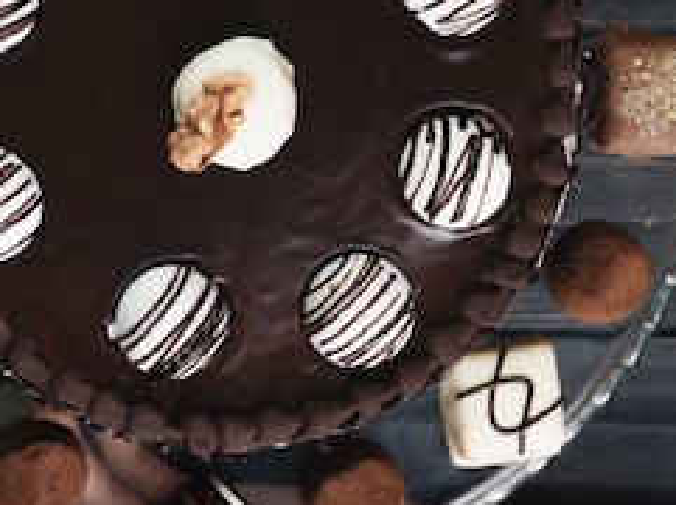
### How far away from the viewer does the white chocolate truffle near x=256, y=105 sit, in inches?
27.8 inches.

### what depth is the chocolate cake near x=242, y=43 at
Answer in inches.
28.3 inches.

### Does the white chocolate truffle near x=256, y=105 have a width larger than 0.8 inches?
Yes.

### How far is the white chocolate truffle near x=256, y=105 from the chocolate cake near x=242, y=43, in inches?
0.8 inches.

